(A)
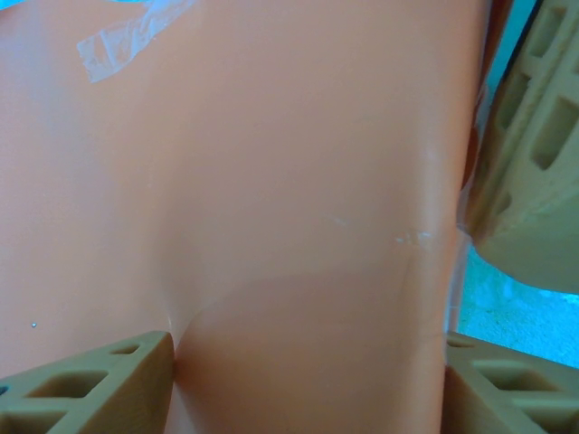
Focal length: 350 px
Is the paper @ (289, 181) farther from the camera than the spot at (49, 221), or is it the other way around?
The spot at (49, 221)
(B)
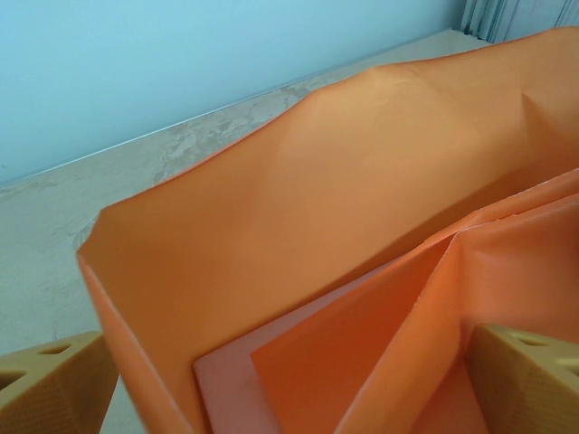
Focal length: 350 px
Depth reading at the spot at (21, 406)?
63 millimetres
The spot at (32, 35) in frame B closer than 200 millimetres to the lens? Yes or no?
No
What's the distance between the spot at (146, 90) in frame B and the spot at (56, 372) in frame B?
508 millimetres
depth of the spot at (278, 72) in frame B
590 millimetres
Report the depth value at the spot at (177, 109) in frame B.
546 millimetres
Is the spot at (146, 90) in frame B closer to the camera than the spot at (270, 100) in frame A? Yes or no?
No
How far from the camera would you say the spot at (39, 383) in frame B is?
67 millimetres
